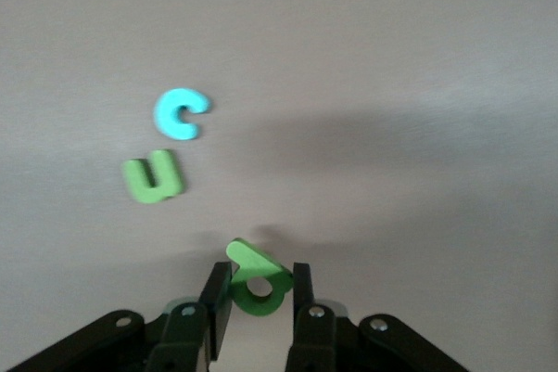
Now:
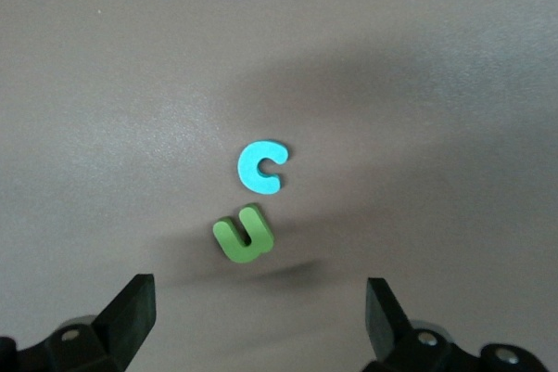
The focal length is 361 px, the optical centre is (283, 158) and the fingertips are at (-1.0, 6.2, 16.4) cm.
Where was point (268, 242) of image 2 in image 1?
[173, 186]
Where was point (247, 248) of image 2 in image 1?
[151, 188]
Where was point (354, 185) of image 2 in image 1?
[267, 144]
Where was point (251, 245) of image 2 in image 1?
[155, 187]
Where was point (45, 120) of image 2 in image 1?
out of view
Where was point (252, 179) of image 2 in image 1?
[166, 124]
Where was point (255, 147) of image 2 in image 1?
[174, 93]
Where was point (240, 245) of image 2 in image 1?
[146, 186]
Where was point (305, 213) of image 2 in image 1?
[216, 165]
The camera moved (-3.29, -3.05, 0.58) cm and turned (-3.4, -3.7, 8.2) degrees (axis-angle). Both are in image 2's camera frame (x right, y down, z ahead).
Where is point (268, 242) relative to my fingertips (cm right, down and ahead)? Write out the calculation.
In image 1: (173, 186)
Lens distortion: small
Corrected for the turn = (173, 186) rotated by (3.4, 3.7, -8.2) degrees = (202, 178)
Shift in x = 202 - 268 = -66 px
Pixels from centre = 202 - 283 = -81 px
Depth = (focal length × move right - pixels from centre × move ahead) / shift = (361 × (-3.29) - (-81) × 0.58) / (-66) = (-1187.69 - (-46.98)) / (-66) = -1140.71 / (-66) = 17.3 cm
Right of the camera = (x - centre x) × depth / focal length = (268 - 283) × 17.3 / 361 = -0.7 cm
Down from the camera = (y - centre y) × depth / focal length = (242 - 158) × 17.3 / 361 = 4.0 cm
Offset = (right, down, depth) - fingertips = (-0.7, 4.0, 17.3) - (-1.0, 6.2, 16.4) = (0.3, -2.2, 0.9) cm
Between the fingers? no
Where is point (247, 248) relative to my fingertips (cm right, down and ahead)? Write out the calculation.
In image 1: (151, 188)
Lens distortion: small
Corrected for the turn = (151, 188) rotated by (3.4, 3.7, -8.2) degrees = (181, 183)
Shift in x = 181 - 247 = -66 px
Pixels from centre = 181 - 283 = -102 px
Depth = (focal length × move right - pixels from centre × move ahead) / shift = (361 × (-3.29) - (-102) × 0.58) / (-66) = (-1187.69 - (-59.16)) / (-66) = -1128.53 / (-66) = 17.1 cm
Right of the camera = (x - centre x) × depth / focal length = (247 - 283) × 17.1 / 361 = -1.7 cm
Down from the camera = (y - centre y) × depth / focal length = (248 - 158) × 17.1 / 361 = 4.3 cm
Offset = (right, down, depth) - fingertips = (-1.7, 4.3, 17.1) - (-1.0, 6.2, 16.4) = (-0.7, -1.9, 0.7) cm
Between the fingers? no
